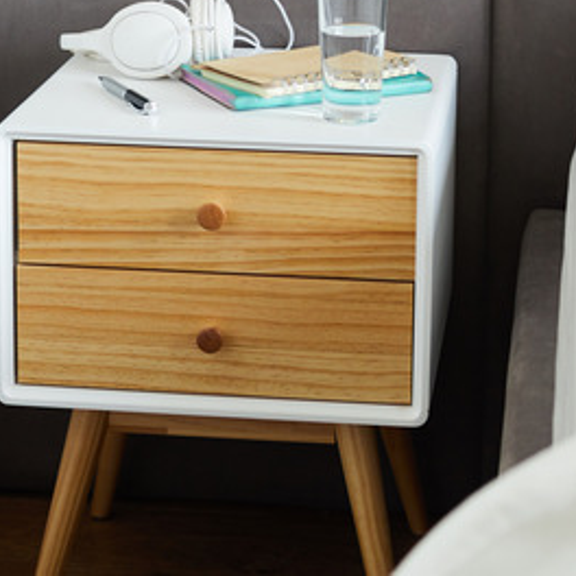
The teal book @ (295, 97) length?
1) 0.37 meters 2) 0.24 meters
2
